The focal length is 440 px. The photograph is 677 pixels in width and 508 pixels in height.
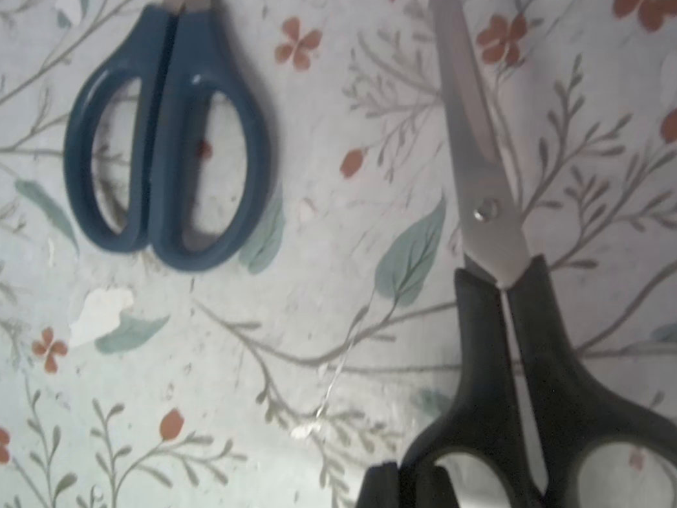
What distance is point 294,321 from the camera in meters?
0.136

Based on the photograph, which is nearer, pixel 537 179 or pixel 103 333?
pixel 537 179

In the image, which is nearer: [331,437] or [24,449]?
[331,437]

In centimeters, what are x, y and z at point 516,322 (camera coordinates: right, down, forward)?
(4.0, 1.4, 9.2)

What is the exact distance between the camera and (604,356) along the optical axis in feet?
0.336

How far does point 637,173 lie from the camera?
0.097 metres

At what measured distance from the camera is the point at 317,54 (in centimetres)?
12.8

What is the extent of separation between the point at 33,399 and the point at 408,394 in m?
0.142

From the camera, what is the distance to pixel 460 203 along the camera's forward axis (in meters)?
0.101

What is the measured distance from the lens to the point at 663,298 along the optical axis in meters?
0.096

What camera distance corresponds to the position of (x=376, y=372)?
0.416 feet

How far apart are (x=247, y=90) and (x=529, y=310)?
0.320ft

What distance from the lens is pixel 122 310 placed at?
161mm

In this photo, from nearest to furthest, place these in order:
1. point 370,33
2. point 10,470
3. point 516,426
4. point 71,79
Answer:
point 516,426 < point 370,33 < point 71,79 < point 10,470

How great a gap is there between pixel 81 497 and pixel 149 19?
154 millimetres

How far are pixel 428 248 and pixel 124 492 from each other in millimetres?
134

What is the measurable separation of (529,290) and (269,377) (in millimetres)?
85

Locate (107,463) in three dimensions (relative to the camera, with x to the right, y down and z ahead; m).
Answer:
(-0.079, 0.068, 0.167)

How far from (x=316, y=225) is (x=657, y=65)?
0.097 metres

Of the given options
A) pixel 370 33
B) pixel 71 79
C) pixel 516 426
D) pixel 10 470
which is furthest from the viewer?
pixel 10 470

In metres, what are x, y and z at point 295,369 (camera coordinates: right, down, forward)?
(-0.012, 0.033, 0.137)

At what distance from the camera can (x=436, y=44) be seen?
111 mm

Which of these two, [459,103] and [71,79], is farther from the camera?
[71,79]
